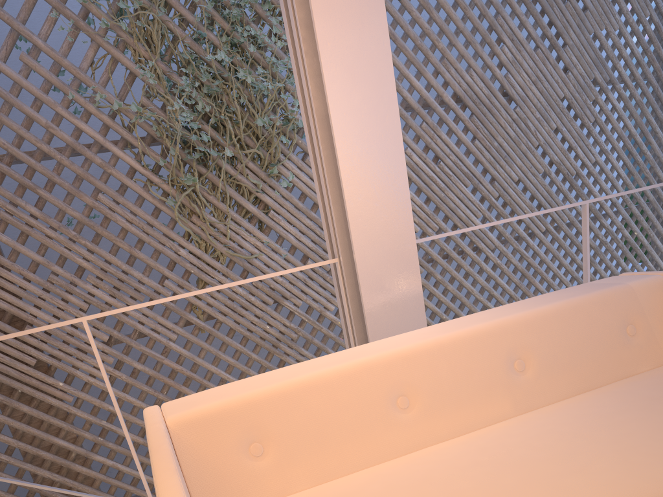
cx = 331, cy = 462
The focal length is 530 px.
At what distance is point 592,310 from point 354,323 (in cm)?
53

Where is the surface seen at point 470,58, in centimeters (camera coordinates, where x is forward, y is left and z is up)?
(281, -73, 213)

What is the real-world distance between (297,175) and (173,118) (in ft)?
1.97

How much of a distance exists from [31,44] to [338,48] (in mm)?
3229

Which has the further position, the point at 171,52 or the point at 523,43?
the point at 523,43

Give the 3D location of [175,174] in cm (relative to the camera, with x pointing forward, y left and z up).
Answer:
(232, 68, 125)

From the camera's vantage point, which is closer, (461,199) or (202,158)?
(202,158)

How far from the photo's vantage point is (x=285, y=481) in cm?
78

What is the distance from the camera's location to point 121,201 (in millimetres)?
2270

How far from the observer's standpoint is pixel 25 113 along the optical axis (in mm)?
2053

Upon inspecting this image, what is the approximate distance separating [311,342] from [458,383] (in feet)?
6.76

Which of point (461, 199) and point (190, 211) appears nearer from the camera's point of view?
point (190, 211)

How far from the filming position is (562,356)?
0.91 m

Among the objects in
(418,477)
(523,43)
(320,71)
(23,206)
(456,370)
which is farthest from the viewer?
(523,43)

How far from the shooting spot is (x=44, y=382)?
237 centimetres

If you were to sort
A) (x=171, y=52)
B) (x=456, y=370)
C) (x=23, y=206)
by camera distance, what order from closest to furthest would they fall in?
(x=456, y=370) < (x=23, y=206) < (x=171, y=52)

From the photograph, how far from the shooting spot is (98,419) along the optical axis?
8.06 feet

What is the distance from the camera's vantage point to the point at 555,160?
3.23 m

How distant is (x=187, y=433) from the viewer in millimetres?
746

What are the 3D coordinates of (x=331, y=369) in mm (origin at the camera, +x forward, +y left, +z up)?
(810, 0, 141)

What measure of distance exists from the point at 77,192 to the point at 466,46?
86.1 inches

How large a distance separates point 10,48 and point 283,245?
2.11 m

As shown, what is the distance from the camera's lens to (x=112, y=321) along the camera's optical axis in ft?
12.2
